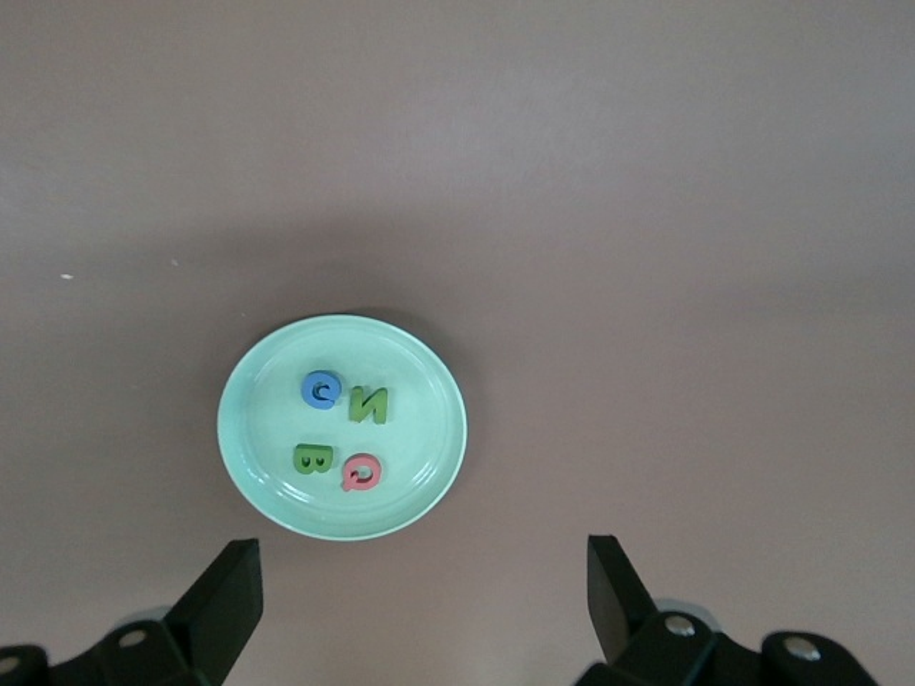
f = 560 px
Prompt: How far must the arm move sideways so the gripper is aligned with the mint green plate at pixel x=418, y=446? No need to be exact.
Response: It comes to 0.02 meters left.

Prompt: The mint green plate: how far in front of the fingers, along the direction the hand points? No need to be exact.
Response: Still 0.31 meters.

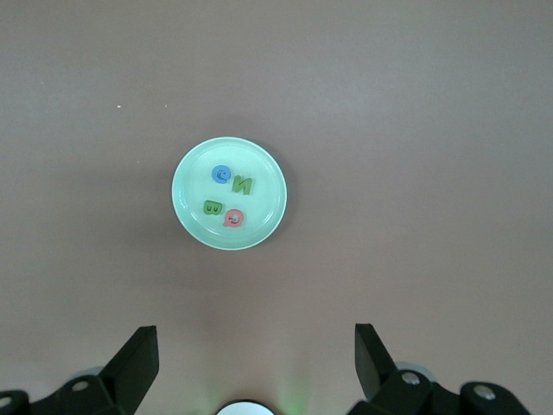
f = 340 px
Prompt: How far must the arm move sideways so the gripper is aligned with the mint green plate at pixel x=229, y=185? No need to be exact.
Response: It comes to 0.07 meters left.

Prompt: The mint green plate: how far in front of the fingers, along the direction the hand points? No need to be exact.
Response: Still 0.44 meters.

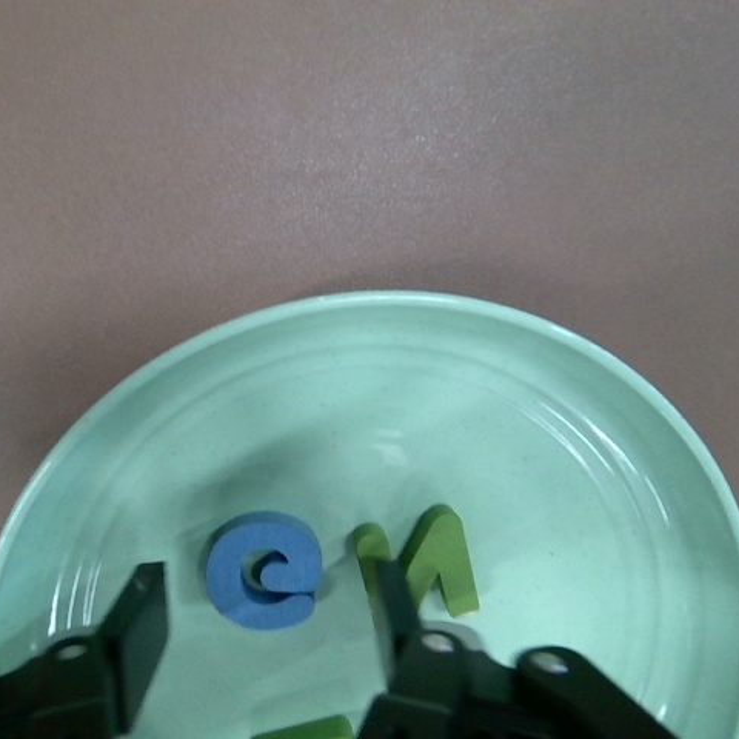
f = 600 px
Prompt: How far must the arm move sideways so the gripper is aligned with the mint green plate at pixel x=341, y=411? No need to be exact.
Response: It comes to 0.02 meters right.

